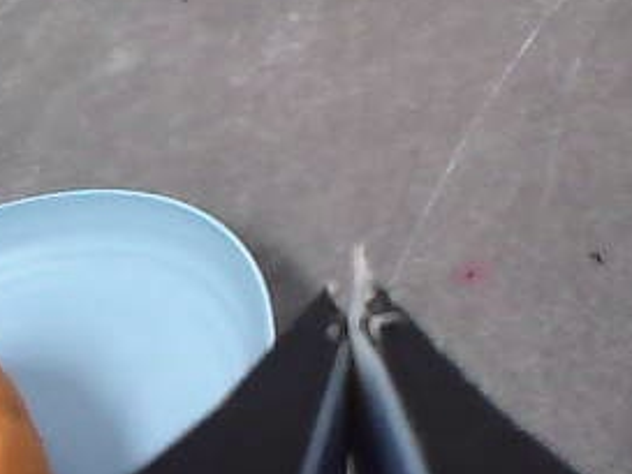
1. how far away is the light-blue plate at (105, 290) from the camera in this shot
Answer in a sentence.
The light-blue plate at (105, 290) appears at a camera distance of 0.350 m.
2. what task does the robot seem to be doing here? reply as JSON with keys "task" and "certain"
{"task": "possibly picking or placing an item at a dish", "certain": false}
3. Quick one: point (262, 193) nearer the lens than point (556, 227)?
No
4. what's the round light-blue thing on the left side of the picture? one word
Dish
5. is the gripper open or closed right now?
The gripper looks closed, with its fingertips together.
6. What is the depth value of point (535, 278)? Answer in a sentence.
In this image, the depth of point (535, 278) is roughly 0.302 m.
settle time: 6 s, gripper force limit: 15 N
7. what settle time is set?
6 s
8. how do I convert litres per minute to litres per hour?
Multiply the litres per minute by 60.
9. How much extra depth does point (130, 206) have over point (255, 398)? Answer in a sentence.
Along the optical axis, point (130, 206) lies beyond point (255, 398) by 0.252 m.
